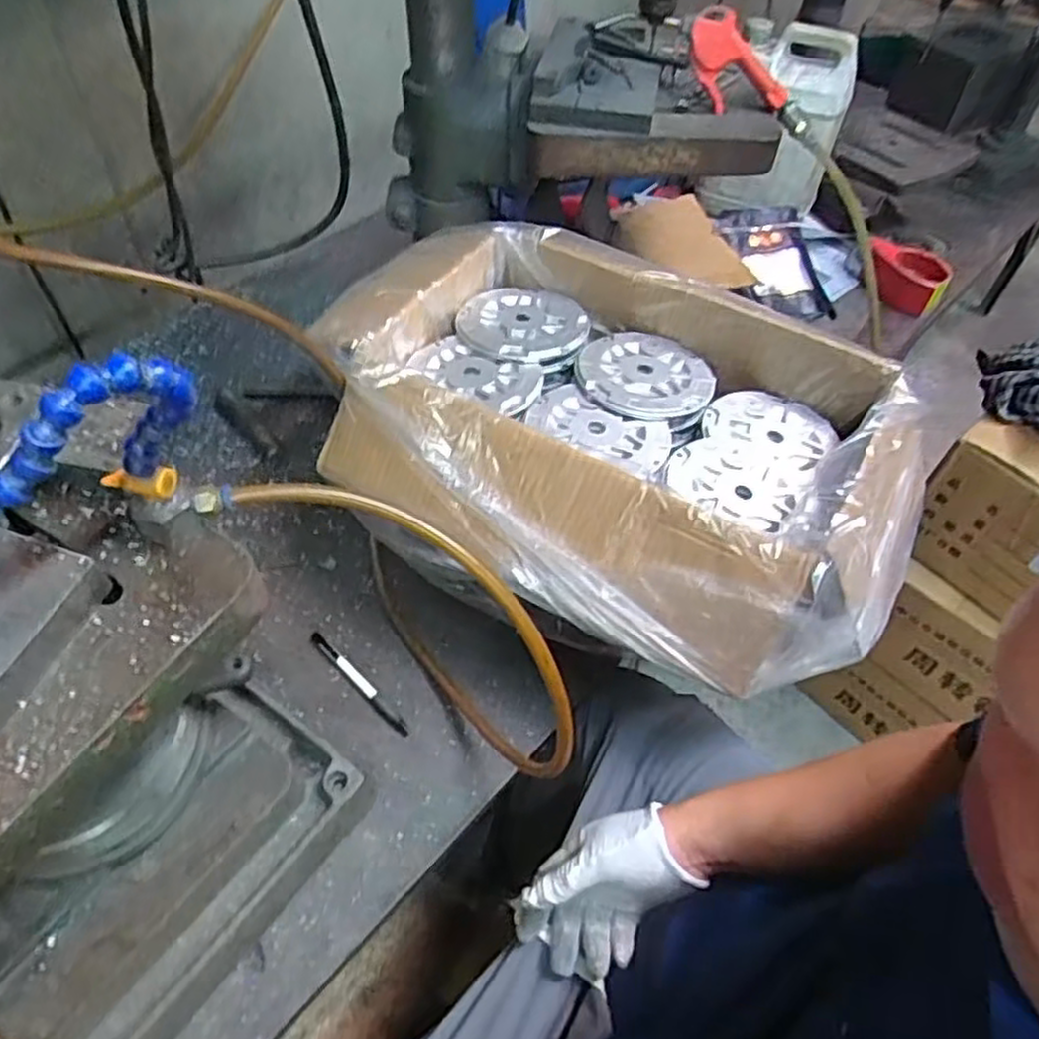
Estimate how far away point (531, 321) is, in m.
0.797
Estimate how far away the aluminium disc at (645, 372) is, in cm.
76.3
